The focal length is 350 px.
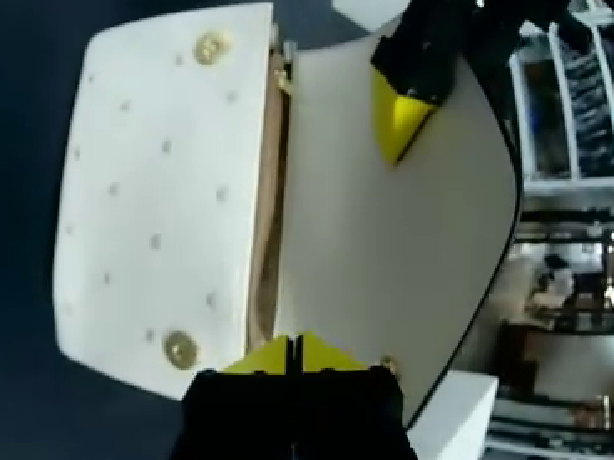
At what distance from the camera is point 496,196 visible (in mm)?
107

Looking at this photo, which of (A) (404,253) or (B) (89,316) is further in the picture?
(B) (89,316)

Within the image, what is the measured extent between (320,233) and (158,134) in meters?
0.10

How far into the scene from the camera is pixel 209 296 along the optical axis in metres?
0.16

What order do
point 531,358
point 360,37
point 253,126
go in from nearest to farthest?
point 253,126 < point 360,37 < point 531,358

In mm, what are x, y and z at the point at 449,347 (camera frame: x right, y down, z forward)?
(52, 43, 118)

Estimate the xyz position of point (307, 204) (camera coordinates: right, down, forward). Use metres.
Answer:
(0.000, -0.014, 0.193)

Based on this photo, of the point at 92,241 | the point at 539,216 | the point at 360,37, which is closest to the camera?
the point at 92,241

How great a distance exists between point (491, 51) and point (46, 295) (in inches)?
11.50

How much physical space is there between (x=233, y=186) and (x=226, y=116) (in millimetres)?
36

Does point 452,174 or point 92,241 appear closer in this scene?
point 452,174

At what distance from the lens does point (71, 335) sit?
7.27 inches

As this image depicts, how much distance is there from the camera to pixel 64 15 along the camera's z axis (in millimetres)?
182

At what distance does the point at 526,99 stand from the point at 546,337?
2859 mm

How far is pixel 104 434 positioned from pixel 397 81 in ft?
1.01

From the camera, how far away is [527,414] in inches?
101.22

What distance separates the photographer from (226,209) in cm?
16.1

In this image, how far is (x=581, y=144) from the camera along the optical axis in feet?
5.86

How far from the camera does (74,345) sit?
18.4 centimetres

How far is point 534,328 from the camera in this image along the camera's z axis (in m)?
3.56

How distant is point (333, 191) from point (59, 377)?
0.23 meters

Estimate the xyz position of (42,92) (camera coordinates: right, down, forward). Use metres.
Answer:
(-0.181, -0.091, 0.181)

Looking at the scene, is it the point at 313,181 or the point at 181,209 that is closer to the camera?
the point at 181,209
